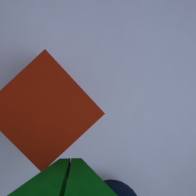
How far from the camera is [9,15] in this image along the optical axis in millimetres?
200

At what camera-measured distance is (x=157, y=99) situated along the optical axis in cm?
22.1

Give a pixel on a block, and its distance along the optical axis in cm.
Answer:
(42, 110), 14.8 cm

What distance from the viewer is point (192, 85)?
0.224 m

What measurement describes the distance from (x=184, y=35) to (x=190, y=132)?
101 millimetres

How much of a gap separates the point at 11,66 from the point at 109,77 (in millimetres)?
97

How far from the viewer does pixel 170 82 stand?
0.221m

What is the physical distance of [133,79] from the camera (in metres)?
0.216

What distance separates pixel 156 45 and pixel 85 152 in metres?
0.131

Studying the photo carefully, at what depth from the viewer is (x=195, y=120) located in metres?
0.226

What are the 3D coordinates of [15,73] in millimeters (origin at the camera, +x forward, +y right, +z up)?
(204, -80, 24)

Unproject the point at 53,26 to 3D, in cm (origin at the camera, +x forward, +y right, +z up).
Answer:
(20.5, -4.3, 6.9)

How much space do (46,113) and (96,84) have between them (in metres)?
0.078

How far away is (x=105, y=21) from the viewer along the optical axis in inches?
8.26

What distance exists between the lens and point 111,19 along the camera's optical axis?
21.0cm
